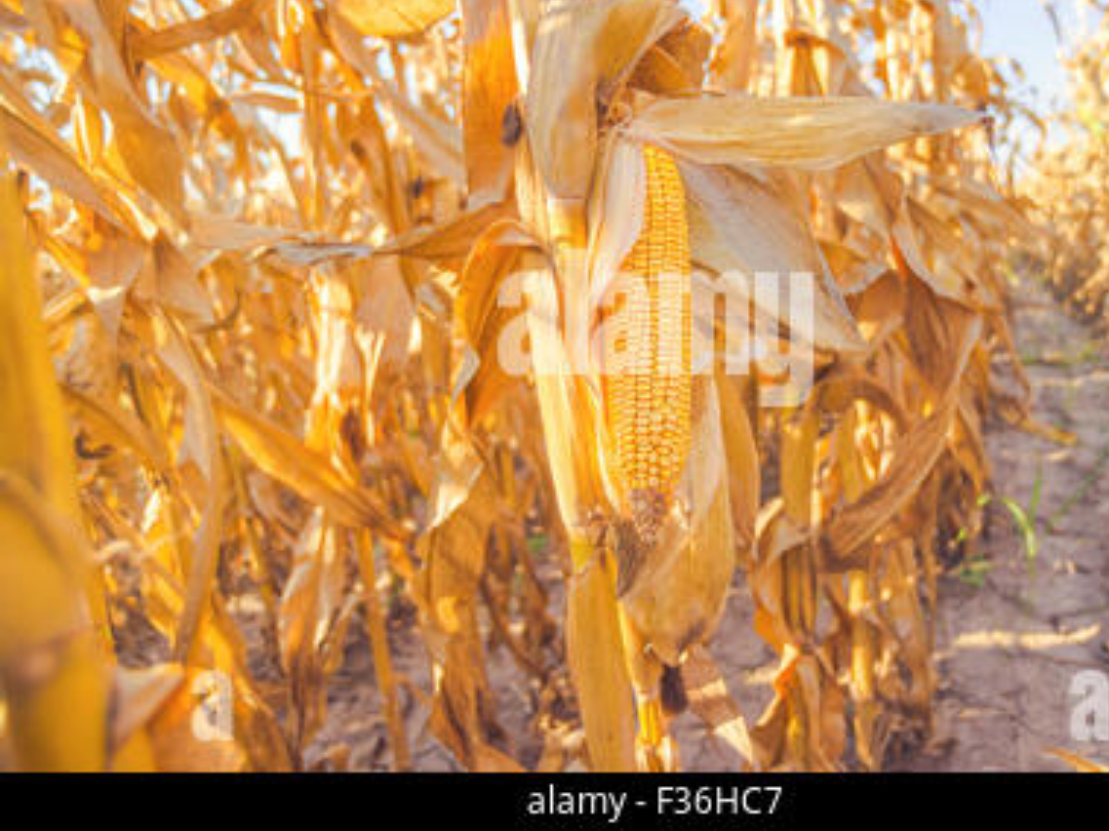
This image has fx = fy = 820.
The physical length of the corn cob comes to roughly eight inches.
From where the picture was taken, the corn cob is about fourteen inches away.
